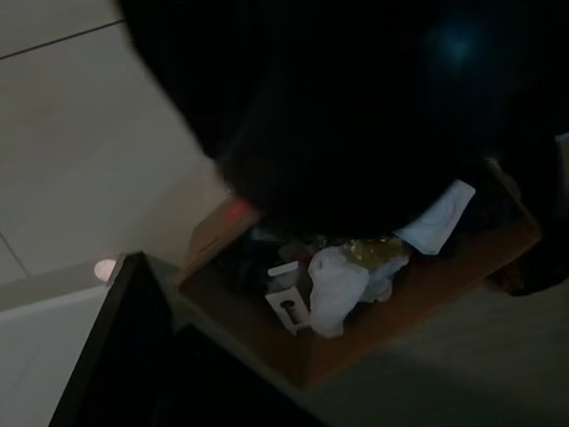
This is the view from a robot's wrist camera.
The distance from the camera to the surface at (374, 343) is 27.4 inches.
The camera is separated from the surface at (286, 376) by 28.1 inches.
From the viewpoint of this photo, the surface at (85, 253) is 31.5 inches away.
